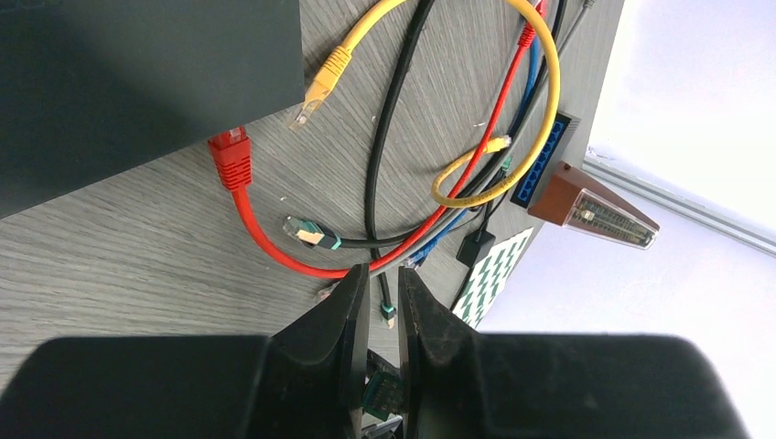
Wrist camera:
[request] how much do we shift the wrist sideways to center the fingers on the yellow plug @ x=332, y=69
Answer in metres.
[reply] 0.021 m to the left
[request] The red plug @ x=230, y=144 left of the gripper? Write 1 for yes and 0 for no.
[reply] 1
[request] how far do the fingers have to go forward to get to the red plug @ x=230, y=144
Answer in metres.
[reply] 0.036 m
